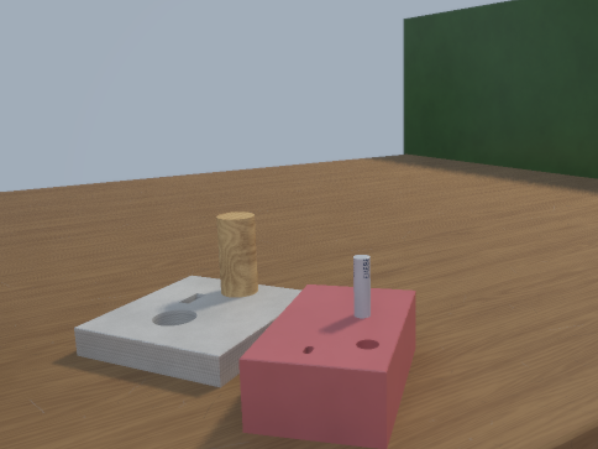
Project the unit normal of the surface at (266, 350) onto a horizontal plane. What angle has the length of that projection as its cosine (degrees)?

about 90 deg

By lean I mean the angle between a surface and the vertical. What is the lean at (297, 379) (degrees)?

about 0 deg

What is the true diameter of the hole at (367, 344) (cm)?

about 1.1 centimeters

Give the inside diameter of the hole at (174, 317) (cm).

about 2.7 centimeters

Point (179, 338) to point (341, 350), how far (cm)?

about 11.5 centimeters

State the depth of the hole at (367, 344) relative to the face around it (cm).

about 0.5 centimeters

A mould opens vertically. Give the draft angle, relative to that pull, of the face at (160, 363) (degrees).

about 0 deg

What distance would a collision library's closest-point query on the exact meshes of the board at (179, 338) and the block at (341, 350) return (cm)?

about 1.5 centimeters

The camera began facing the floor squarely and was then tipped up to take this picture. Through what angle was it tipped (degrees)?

about 77 deg

